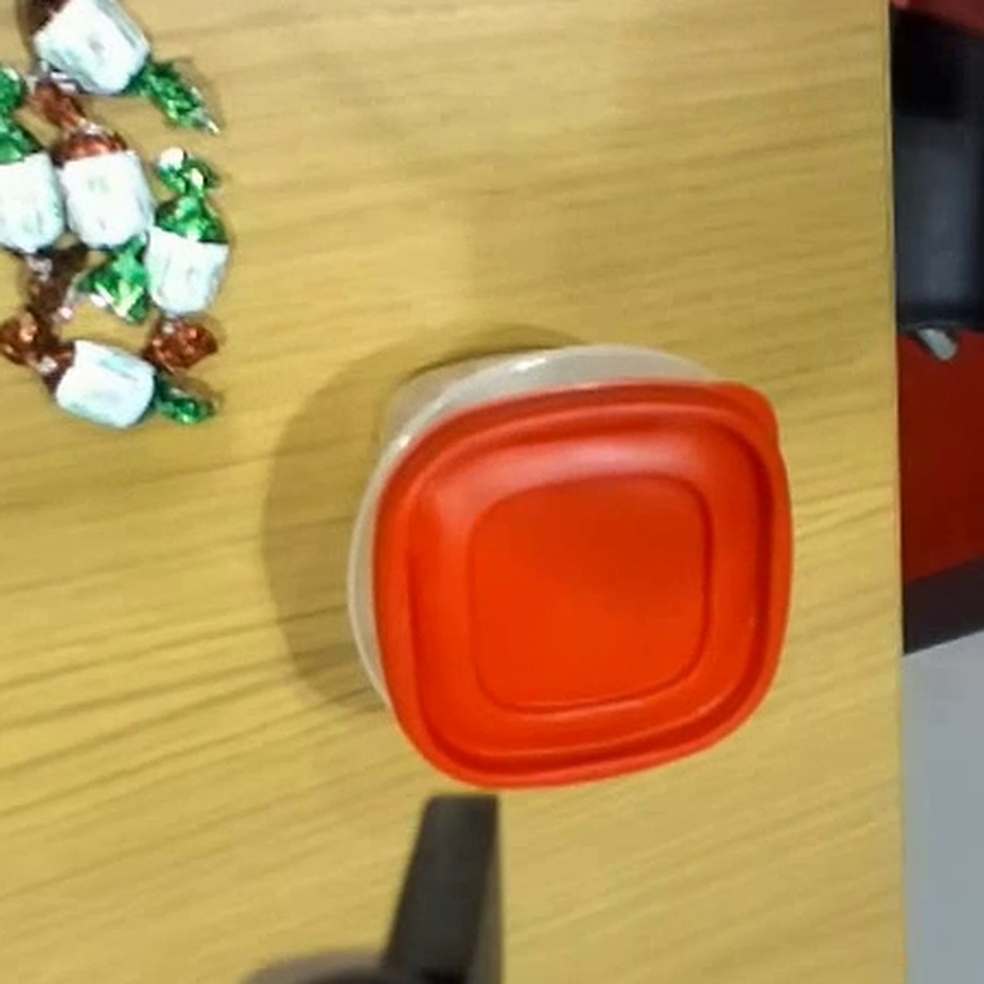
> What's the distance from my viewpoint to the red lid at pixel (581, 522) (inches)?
about 16.6 in
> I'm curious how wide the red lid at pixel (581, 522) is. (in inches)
about 4.5 in
